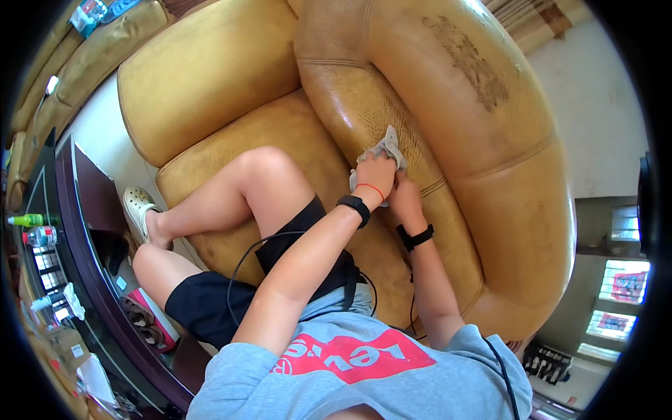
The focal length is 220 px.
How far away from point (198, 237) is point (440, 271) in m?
0.647

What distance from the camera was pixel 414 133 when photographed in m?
0.495

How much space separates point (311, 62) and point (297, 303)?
577 millimetres

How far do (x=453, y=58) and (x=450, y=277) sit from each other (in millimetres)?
605

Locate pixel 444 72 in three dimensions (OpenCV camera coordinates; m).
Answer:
(0.228, -0.264, 0.315)

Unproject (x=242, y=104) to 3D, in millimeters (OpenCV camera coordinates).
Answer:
(-245, -296, 531)

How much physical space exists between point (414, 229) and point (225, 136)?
0.553m

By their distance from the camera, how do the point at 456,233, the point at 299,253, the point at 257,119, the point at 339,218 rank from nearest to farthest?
1. the point at 299,253
2. the point at 339,218
3. the point at 456,233
4. the point at 257,119

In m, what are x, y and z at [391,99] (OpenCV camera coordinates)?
(0.159, -0.271, 0.474)

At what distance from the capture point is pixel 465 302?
55.1 centimetres

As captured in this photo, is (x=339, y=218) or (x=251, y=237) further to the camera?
(x=251, y=237)

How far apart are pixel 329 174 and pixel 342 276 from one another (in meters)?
0.295

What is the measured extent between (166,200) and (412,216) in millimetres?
674

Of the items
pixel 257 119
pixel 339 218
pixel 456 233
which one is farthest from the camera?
pixel 257 119

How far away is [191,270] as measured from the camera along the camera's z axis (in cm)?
42.5

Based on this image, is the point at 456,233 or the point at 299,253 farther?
the point at 456,233

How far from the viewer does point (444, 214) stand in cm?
52.3

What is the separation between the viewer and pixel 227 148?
0.547 metres

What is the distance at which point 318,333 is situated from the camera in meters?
0.313

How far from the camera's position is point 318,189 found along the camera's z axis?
24.91 inches

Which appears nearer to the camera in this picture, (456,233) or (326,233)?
(326,233)

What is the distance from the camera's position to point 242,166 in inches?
16.42

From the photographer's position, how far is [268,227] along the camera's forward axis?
0.467m
